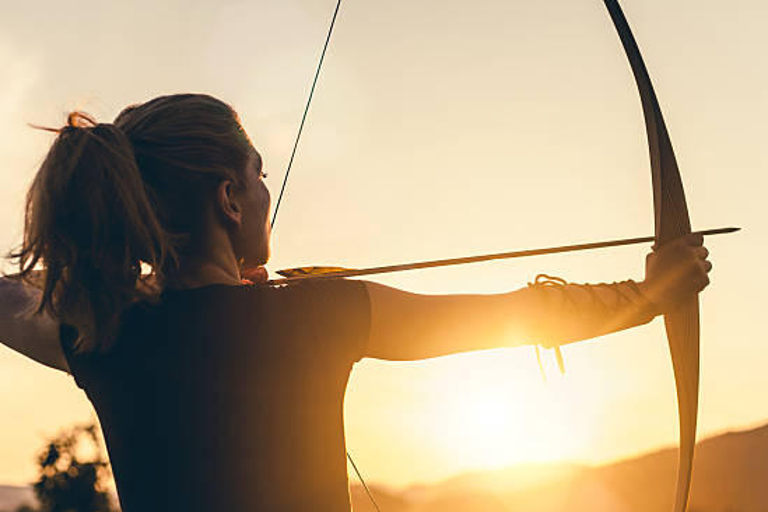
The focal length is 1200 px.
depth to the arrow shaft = 1603 mm.
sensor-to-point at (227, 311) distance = 1173 mm.
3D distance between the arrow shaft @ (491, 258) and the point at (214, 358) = 539 mm.
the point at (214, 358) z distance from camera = 1167 mm.
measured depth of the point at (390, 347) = 1191 mm.
